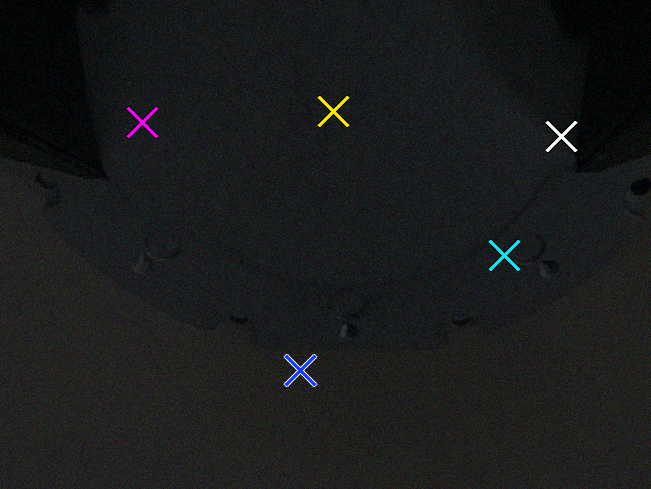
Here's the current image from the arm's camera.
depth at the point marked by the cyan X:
4.2 inches
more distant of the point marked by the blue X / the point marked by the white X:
the point marked by the blue X
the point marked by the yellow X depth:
3.7 inches
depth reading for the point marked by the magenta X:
3.8 inches
